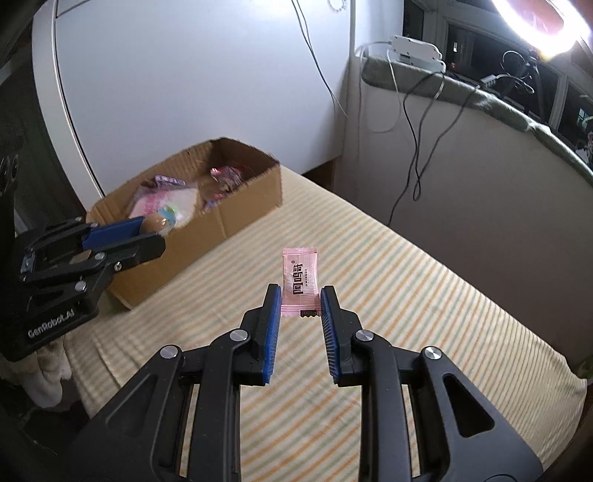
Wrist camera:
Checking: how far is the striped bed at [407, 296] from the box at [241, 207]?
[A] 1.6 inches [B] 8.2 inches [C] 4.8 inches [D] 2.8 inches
[B] 8.2 inches
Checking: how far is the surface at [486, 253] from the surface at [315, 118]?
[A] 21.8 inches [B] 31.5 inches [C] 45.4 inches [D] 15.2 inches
[A] 21.8 inches
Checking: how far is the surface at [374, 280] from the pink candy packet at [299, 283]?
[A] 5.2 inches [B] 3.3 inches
[A] 5.2 inches
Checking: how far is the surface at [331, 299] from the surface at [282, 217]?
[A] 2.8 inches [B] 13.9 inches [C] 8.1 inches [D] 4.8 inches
[C] 8.1 inches
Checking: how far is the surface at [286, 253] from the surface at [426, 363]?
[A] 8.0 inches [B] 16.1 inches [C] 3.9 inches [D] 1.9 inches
[C] 3.9 inches
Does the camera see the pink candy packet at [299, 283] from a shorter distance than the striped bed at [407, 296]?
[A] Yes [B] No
[A] Yes
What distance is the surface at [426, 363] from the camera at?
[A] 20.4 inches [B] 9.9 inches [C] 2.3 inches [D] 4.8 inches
[C] 2.3 inches
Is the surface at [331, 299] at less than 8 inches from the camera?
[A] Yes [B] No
[A] Yes
